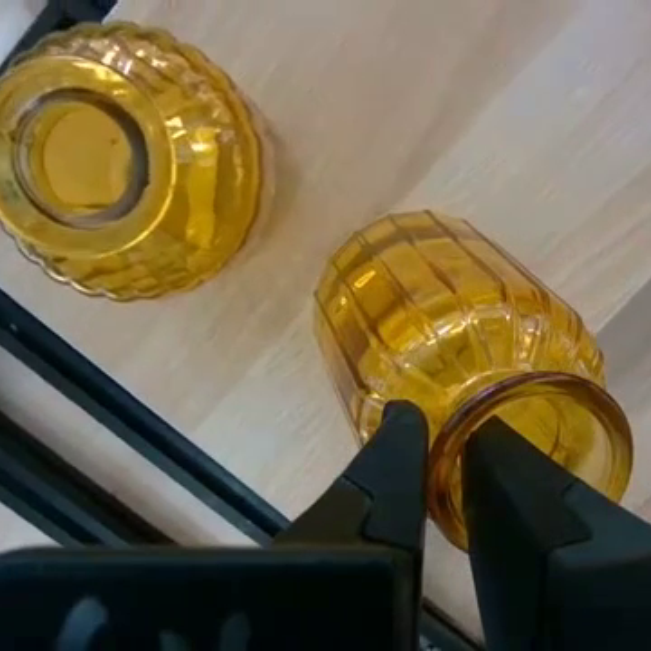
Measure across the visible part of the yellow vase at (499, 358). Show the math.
Physical size: about 5.1 cm
Endpoints: (351, 422), (583, 323)
Size in the image = sqrt((583 - 351)^2 + (422 - 323)^2) = 252 px
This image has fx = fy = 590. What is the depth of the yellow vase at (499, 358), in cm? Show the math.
Depth = focal length * physical size / size in the image = 590 * 5.1 / 252 = 11.9 cm
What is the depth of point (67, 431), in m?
0.253
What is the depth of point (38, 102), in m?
0.104
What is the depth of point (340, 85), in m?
0.196
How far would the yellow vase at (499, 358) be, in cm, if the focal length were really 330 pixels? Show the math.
Depth = focal length * physical size / size in the image = 330 * 5.1 / 252 = 6.7 cm
